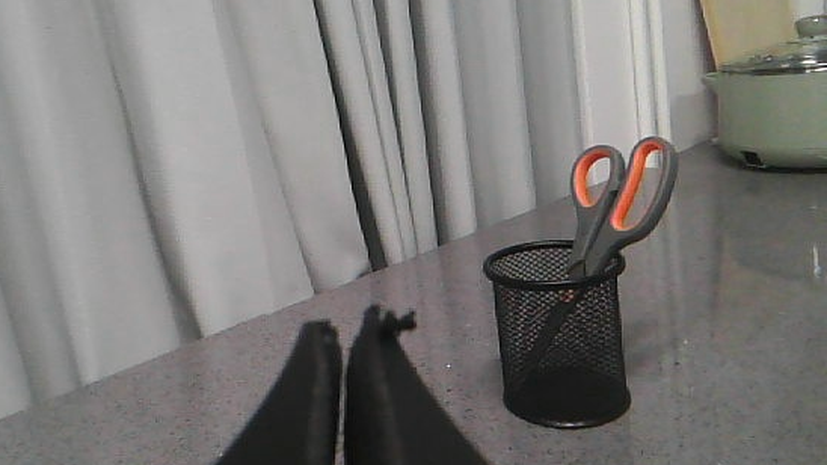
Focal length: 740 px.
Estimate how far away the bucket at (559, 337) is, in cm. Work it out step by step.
Physical size ≈ 12.1 cm
Edges: (553, 240), (561, 426)
Size in pixels = √((561 − 553)² + (426 − 240)²) = 186 px
Distance = focal length × physical size ÷ size in pixels = 740 × 12.1 ÷ 186 = 48.1 cm
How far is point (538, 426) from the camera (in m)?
0.476
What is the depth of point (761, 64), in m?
1.032
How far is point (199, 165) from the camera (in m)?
0.689
